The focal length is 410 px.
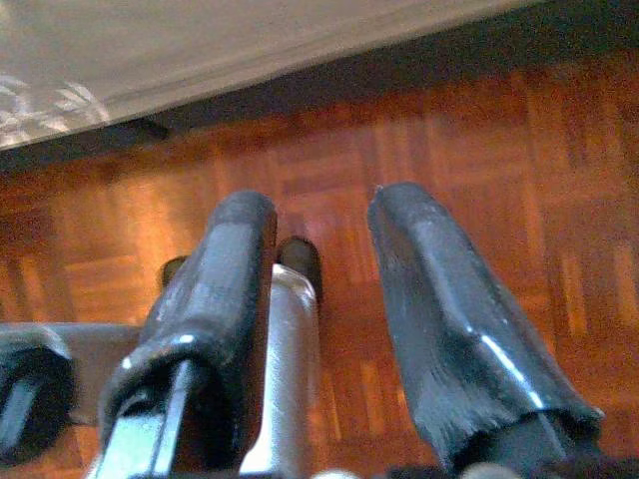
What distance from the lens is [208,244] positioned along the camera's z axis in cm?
6.9

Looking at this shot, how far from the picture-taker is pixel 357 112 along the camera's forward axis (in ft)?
2.081

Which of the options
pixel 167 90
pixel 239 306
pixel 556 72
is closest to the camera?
pixel 239 306

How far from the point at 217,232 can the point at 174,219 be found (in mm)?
639

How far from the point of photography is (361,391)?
68.6 centimetres

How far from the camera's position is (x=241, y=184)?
2.159 ft

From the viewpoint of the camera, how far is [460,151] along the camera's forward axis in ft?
2.071

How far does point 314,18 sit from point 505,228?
487 mm

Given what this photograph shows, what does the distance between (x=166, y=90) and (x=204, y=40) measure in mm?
80

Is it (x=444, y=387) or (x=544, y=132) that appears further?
(x=544, y=132)

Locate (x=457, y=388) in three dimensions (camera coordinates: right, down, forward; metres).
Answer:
(0.021, 0.024, 0.060)

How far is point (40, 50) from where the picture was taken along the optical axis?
11.25 inches

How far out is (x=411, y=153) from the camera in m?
0.636

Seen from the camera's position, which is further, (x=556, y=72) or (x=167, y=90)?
(x=556, y=72)

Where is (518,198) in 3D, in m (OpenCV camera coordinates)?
(0.323, -0.057, 0.634)

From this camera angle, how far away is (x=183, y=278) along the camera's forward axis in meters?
0.064

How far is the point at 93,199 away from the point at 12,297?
0.790 feet

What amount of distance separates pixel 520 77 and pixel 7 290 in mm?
942

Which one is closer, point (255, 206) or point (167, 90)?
point (255, 206)

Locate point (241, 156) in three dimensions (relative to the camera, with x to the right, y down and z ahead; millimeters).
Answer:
(-126, -127, 653)

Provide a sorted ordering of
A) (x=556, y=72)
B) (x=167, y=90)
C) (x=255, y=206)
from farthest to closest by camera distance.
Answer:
(x=556, y=72)
(x=167, y=90)
(x=255, y=206)

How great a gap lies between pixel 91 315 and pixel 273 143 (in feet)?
1.453

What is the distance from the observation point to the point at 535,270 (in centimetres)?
64.5
